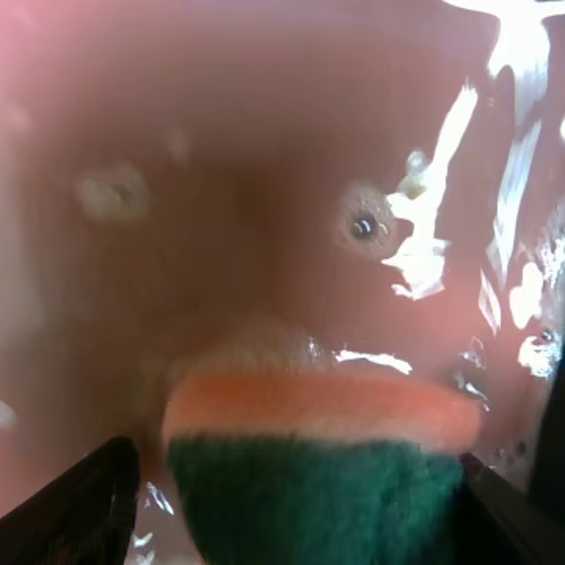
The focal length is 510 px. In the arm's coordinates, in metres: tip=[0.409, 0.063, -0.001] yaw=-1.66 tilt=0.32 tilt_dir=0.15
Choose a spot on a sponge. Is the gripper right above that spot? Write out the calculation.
Sponge: at (322, 411)
Where the gripper would land: (278, 464)
Error right in the picture ≈ 0.007 m
Error up in the picture ≈ 0.018 m
Picture right, in the arm's axes = (cos(yaw), sin(yaw)) = (cos(-1.66), sin(-1.66)) = (-0.089, -0.996)
Picture up, in the arm's axes = (-sin(yaw), cos(yaw)) = (0.996, -0.089)
Move = error right × picture right + error up × picture up = 0.007 × (-0.089, -0.996) + 0.018 × (0.996, -0.089) = (0.017, -0.009) m
Target = tip + move = (0.409, 0.063) + (0.017, -0.009) = (0.426, 0.054) m
Length of the move = √(0.017² + (-0.009)²) = 0.019 m
Lined up (within 0.02 m)? 0.019 < 0.02, so yes
